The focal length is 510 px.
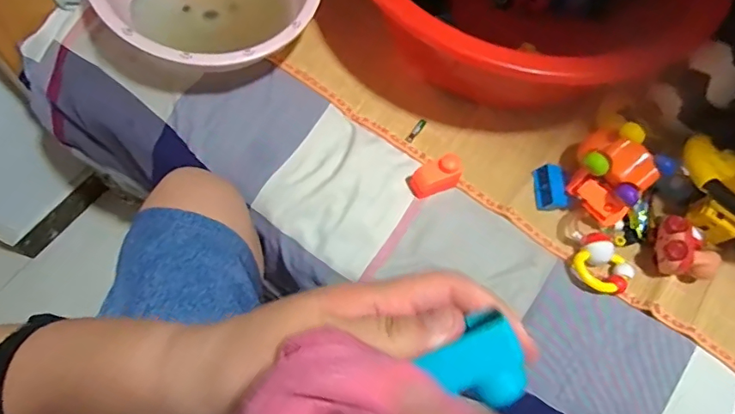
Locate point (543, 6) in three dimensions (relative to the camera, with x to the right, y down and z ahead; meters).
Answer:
(0.282, -0.322, 0.821)

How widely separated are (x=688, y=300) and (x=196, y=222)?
0.617 metres

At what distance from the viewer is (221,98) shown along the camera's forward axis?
756 millimetres

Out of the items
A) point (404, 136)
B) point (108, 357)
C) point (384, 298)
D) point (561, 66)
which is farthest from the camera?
point (404, 136)

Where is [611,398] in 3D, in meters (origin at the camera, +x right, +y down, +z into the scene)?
(0.291, 0.229, 0.609)

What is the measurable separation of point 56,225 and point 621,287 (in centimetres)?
116.2

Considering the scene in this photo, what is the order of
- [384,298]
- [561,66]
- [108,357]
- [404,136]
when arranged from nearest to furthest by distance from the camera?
[384,298] → [108,357] → [561,66] → [404,136]

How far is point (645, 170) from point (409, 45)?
1.220 ft

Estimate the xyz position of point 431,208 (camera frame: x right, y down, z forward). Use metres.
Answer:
(0.087, 0.002, 0.694)

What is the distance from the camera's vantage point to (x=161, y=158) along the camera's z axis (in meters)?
0.765

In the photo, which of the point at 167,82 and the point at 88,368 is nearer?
the point at 88,368

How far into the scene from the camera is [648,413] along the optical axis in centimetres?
59.8

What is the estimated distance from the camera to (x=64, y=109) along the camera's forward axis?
0.802m

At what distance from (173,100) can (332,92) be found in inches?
9.16

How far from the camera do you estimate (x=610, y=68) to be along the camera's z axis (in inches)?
24.67

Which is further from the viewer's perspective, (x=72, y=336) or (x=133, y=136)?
(x=133, y=136)

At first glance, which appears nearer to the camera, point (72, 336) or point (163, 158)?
point (72, 336)

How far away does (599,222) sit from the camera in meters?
0.676

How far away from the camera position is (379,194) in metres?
0.695

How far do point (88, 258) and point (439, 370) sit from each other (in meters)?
1.349

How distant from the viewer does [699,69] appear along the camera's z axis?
0.664 meters

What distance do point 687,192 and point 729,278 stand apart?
121mm

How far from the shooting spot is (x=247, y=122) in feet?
2.437
